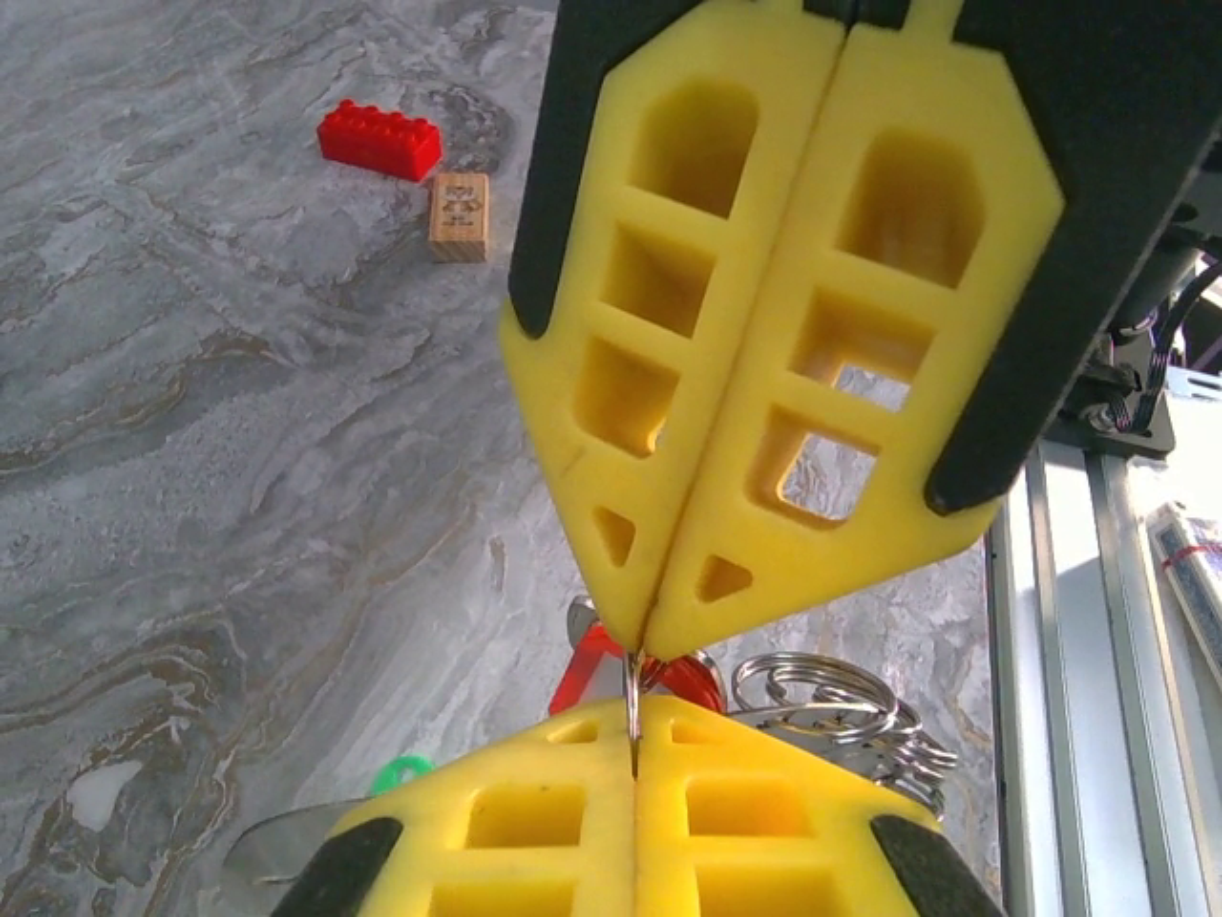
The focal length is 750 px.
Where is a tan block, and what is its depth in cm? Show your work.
Pixel: (459, 214)
Edge pixels: (428, 216), (489, 216)
Apparent span = 489 - 428 = 61 px
Physical span: about 3.2 cm
Depth = focal length * physical span / apparent span = 750 * 3.2 / 61 = 39.3 cm
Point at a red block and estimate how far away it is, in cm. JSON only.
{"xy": [379, 138], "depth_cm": 42.8}
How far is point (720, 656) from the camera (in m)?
0.281
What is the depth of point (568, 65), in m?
0.068
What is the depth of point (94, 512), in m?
0.298
